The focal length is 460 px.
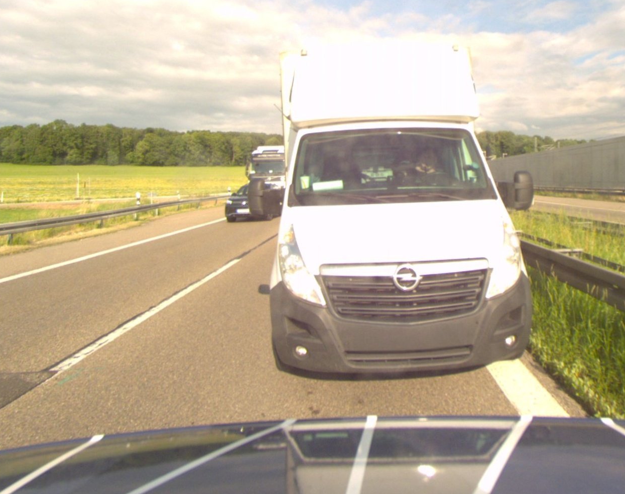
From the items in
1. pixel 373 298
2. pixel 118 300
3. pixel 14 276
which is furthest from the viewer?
pixel 14 276

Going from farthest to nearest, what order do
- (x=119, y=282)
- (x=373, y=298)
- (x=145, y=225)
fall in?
(x=145, y=225)
(x=119, y=282)
(x=373, y=298)

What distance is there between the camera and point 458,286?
3.01 meters

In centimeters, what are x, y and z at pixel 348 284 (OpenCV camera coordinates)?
(27, 24, 312)

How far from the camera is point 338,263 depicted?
320cm

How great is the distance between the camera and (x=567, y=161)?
50.7 meters

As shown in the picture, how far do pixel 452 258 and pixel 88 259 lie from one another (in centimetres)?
1110

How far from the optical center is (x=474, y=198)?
12.7 ft

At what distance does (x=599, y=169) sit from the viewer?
143 feet

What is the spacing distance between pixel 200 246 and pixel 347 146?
965 centimetres

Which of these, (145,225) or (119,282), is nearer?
(119,282)

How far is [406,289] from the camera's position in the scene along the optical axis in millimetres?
3073

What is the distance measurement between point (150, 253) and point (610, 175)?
45227 mm

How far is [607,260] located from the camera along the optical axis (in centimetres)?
583

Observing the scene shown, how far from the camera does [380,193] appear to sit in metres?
4.51

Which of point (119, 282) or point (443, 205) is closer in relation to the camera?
point (443, 205)

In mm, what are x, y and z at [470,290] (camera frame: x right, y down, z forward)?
(1075, 294, 3000)

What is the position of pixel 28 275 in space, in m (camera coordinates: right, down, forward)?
(-5.70, 0.50, 10.45)

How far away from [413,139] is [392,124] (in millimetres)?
566

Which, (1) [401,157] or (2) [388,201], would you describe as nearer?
(2) [388,201]

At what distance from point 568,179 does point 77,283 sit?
55.4 meters

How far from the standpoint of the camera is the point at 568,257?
518cm

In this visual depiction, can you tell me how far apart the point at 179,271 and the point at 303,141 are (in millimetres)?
6007
